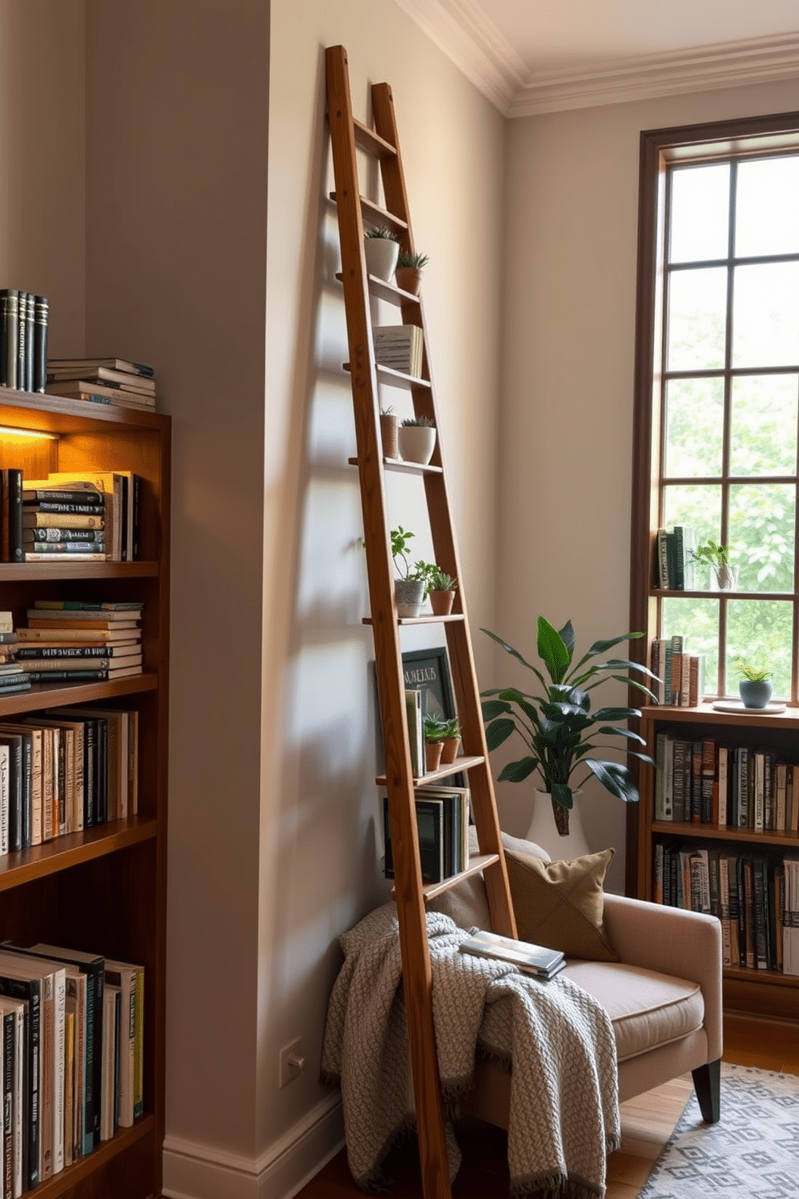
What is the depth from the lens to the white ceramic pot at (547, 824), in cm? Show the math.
Edges: (574, 792), (574, 858)
True size parallel to the image plane ≈ 22.0 cm
Size in pixels = 858 − 792 = 66 px
Focal length ≈ 1100 px
Depth = focal length × true size / size in pixels = 1100 × 22.0 / 66 = 366.7 cm
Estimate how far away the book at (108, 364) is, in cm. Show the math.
Edges: (47, 361), (153, 369)
True size parallel to the image plane ≈ 23.2 cm
Size in pixels = √((153 − 47)² + (369 − 361)²) = 106 px
Depth = focal length × true size / size in pixels = 1100 × 23.2 / 106 = 240.8 cm
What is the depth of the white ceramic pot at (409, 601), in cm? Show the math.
Edges: (409, 579), (409, 618)
True size parallel to the image plane ≈ 9.7 cm
Size in pixels = 618 − 579 = 39 px
Depth = focal length × true size / size in pixels = 1100 × 9.7 / 39 = 273.6 cm
